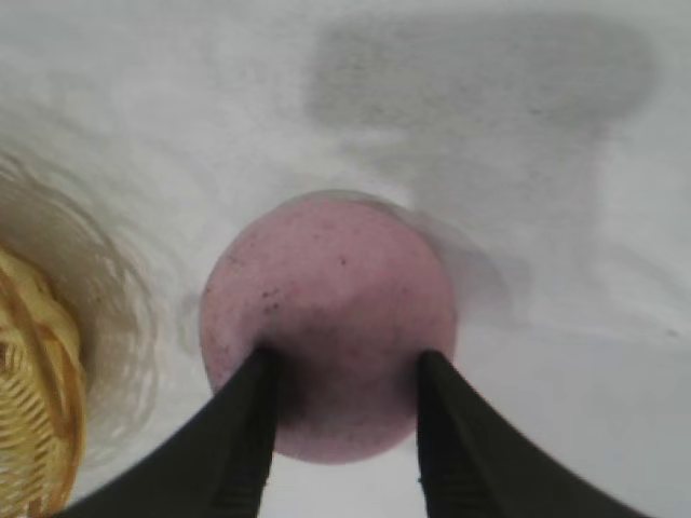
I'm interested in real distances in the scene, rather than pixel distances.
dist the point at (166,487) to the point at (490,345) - 0.093 metres.
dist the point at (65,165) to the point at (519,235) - 0.129 metres.
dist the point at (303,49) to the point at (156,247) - 0.070 metres.
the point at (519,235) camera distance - 0.136 metres.
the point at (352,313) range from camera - 0.119 metres.
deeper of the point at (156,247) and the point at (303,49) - The point at (156,247).
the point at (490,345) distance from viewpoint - 0.143 metres.
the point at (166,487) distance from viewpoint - 0.071 metres.
